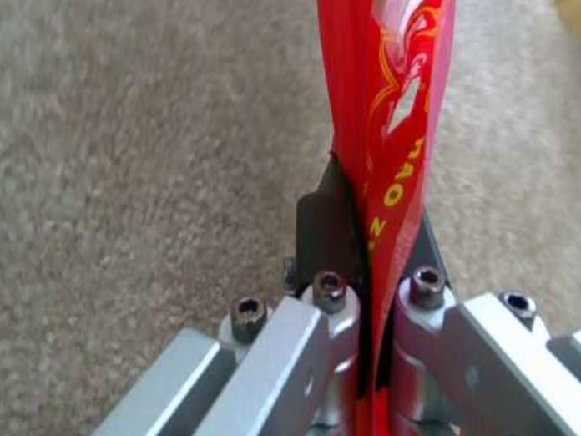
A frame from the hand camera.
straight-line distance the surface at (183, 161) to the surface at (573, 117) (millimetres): 405
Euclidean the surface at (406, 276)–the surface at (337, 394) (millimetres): 28
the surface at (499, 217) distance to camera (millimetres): 288
